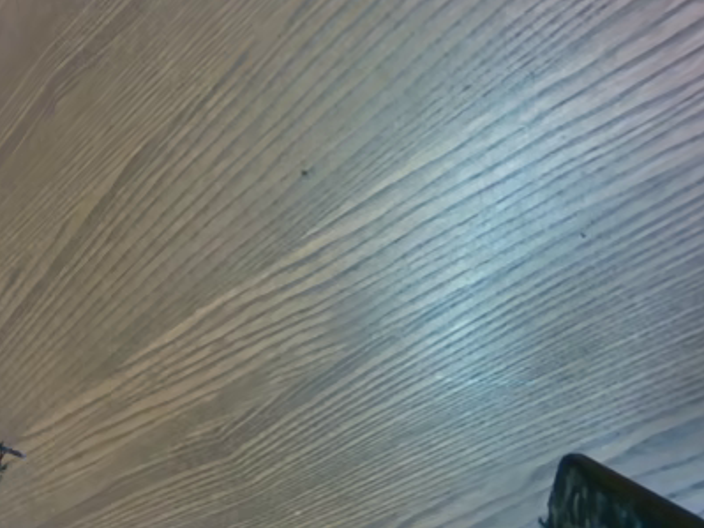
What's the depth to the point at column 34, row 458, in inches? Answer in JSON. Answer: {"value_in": 17.4}
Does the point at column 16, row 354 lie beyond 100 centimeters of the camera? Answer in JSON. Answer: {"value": false}
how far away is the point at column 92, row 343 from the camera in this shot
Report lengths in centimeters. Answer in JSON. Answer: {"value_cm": 40.9}
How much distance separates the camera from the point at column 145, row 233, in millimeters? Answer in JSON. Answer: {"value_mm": 385}
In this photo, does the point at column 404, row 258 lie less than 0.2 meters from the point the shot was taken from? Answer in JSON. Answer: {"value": false}
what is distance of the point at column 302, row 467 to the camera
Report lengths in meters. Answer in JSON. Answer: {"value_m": 0.343}
